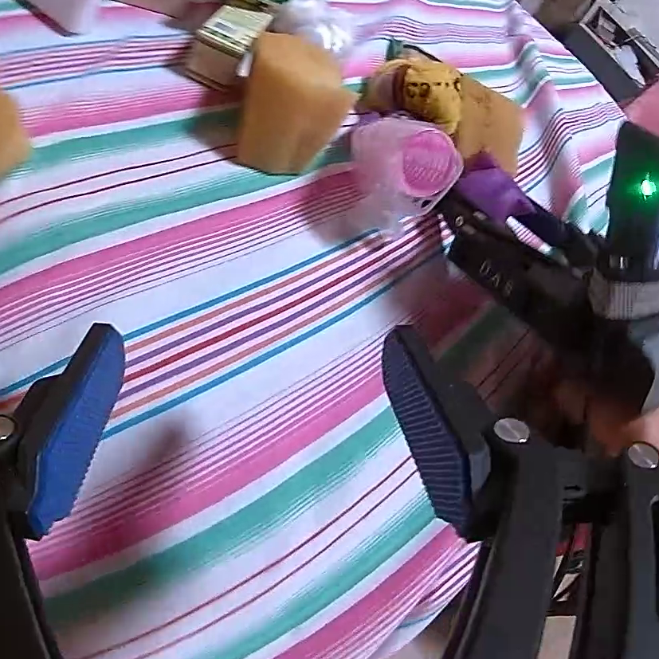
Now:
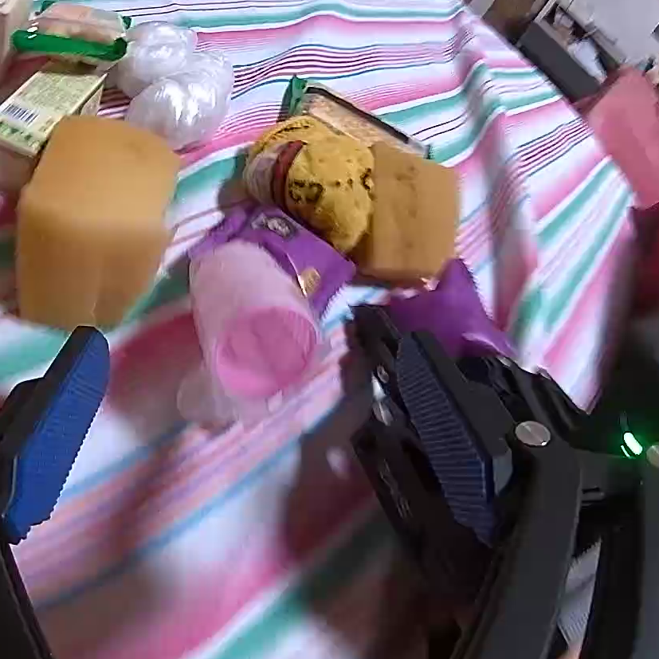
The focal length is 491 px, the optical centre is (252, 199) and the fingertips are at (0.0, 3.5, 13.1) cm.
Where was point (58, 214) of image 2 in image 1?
[287, 77]
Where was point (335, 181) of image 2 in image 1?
[437, 82]
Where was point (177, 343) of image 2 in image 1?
[343, 187]
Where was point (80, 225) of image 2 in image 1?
[302, 83]
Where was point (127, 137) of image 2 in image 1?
[306, 49]
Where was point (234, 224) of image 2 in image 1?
[371, 116]
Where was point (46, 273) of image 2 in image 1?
[270, 119]
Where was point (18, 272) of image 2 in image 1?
[243, 124]
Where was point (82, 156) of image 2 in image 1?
[290, 50]
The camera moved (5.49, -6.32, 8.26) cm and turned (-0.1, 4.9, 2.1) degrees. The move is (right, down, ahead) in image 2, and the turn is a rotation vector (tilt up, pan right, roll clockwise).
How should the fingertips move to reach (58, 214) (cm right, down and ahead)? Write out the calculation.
Same point in image 1: (287, 77)
Lens distortion: small
Corrected for the turn = (287, 77) rotated by (0.1, -4.9, -2.1) degrees = (240, 76)
Shift in x = 240 - 58 = 182 px
Pixels from centre = 240 - 252 = -12 px
Depth = (focal length * move right - pixels from centre * move ahead) / shift = (491 * 5.49 - (-12) * 8.26) / 182 = (2695.59 - (-99.12)) / 182 = 2794.71 / 182 = 15.4 cm
Right of the camera: about -6.4 cm
Down from the camera: about 0.5 cm
From the fingertips = (right, down, depth) - fingertips = (-6.4, 0.5, 15.4) - (0.0, 3.5, 13.1) = (-6.4, -3.0, 2.3) cm
Between the fingers? no
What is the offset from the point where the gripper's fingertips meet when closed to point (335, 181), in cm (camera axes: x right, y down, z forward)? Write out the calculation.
Same point in image 1: (437, 82)
Lens distortion: too large to triangulate
Depth by eye: about 21.1 cm
Right of the camera = (x - centre x) * depth / focal length = (335 - 252) * 21.1 / 491 = 3.6 cm
Down from the camera = (y - centre y) * depth / focal length = (181 - 199) * 21.1 / 491 = -0.8 cm
From the fingertips = (right, down, depth) - fingertips = (3.6, -0.8, 21.1) - (0.0, 3.5, 13.1) = (3.6, -4.3, 8.0) cm
Between the fingers? no
